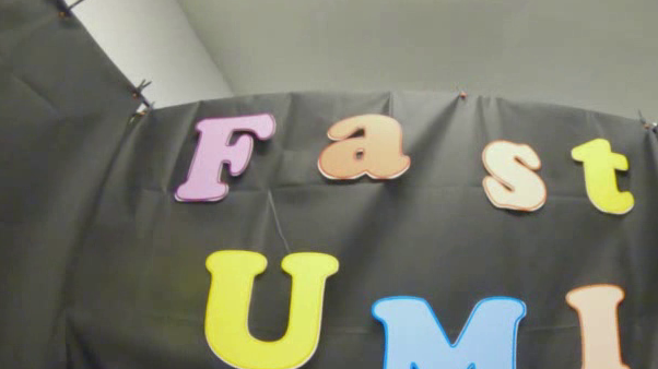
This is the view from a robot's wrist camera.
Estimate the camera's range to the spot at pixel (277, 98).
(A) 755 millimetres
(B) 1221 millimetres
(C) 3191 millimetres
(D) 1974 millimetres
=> (B) 1221 millimetres
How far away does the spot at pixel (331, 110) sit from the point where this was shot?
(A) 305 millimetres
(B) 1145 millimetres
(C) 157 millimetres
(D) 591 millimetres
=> (B) 1145 millimetres
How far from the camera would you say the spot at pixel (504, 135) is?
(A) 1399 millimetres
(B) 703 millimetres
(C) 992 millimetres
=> (C) 992 millimetres
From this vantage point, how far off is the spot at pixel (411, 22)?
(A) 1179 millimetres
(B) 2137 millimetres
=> (B) 2137 millimetres
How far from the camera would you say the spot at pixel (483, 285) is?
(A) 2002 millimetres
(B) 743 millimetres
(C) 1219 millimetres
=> (B) 743 millimetres
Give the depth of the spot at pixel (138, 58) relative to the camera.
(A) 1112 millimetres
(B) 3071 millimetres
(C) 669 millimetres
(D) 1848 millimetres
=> (D) 1848 millimetres
